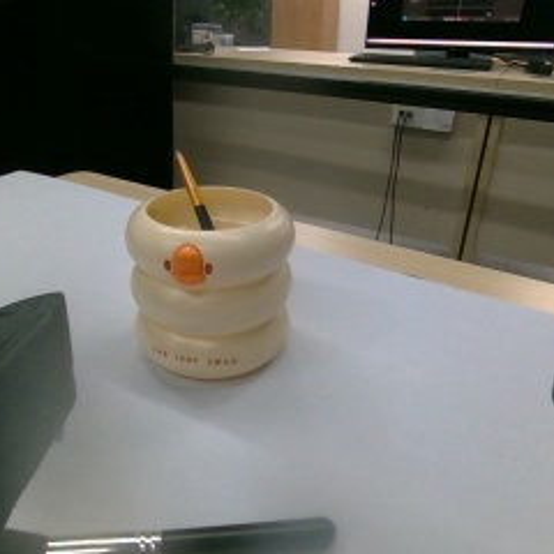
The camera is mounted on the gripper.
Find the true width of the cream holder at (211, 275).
9.6cm
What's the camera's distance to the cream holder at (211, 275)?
27.0cm
